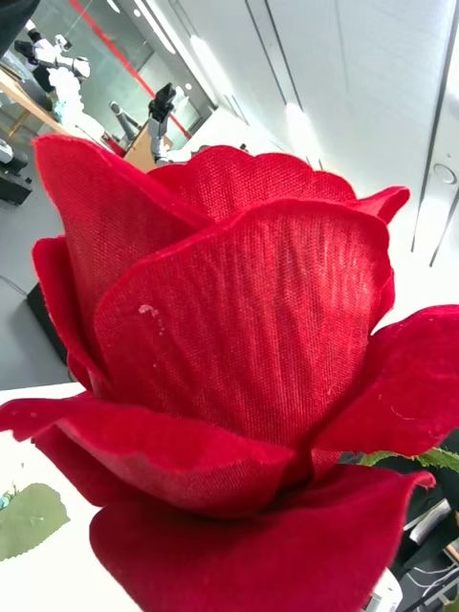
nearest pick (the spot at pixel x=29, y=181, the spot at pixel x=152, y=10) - The spot at pixel x=29, y=181.
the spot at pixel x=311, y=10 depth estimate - 10.4 ft.
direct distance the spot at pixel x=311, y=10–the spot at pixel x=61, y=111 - 10.3 ft.
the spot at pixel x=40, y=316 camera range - 7.4 ft.
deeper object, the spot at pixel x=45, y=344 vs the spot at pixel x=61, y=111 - The spot at pixel x=45, y=344.
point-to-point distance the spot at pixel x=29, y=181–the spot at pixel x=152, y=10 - 11.4 ft.
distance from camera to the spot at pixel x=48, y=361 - 6.7 ft.
